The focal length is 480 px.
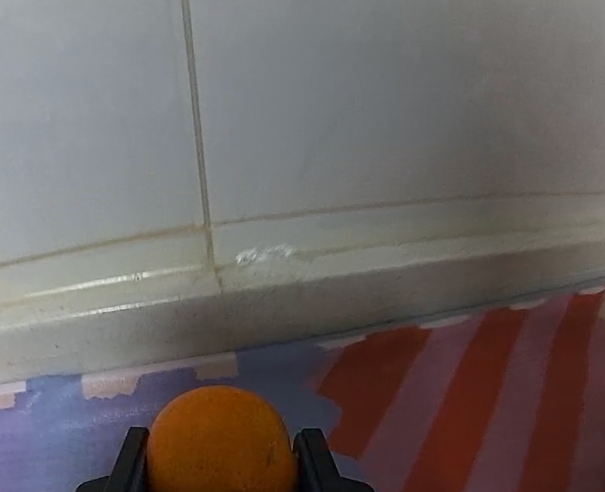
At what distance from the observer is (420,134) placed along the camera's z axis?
0.172 metres

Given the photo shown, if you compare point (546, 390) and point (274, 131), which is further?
point (546, 390)

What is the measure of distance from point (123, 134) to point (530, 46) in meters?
0.153

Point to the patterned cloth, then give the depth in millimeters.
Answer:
[476, 414], 180 millimeters

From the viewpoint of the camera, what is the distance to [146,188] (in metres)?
0.154

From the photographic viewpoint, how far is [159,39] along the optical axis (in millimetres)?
126

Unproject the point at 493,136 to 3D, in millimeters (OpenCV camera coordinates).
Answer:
(79, -46, 182)

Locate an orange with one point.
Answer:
[221,479]

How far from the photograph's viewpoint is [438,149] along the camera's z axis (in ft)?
0.586

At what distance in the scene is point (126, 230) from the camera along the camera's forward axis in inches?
6.33

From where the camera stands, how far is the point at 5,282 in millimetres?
153

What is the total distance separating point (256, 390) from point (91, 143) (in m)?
0.110

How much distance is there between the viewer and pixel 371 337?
19.8cm

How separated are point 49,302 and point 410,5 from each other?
16.4 centimetres

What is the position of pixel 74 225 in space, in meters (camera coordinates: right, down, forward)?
(-0.078, -0.009, 0.152)

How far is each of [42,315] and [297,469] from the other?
0.375 feet

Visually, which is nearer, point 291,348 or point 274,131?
point 274,131

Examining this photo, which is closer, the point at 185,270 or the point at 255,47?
the point at 255,47

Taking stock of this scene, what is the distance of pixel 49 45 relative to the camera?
115mm
